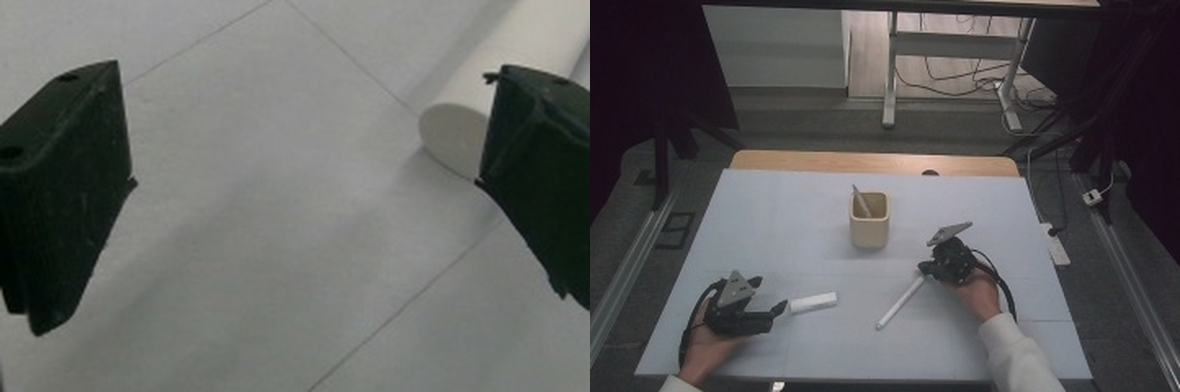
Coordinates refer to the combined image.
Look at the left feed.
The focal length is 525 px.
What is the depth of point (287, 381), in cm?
10.9
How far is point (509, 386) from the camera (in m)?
0.107
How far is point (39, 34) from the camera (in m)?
0.161
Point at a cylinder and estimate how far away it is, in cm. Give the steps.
Position in the image: (542, 15)
Endpoints: (504, 14), (571, 69)
Apparent size = sqrt((571 - 504)**2 + (69 - 14)**2) = 87 px
Actual size ~ 2.1 cm
Distance from the camera = focal length * actual size / apparent size = 525 * 2.1 / 87 = 12.7 cm
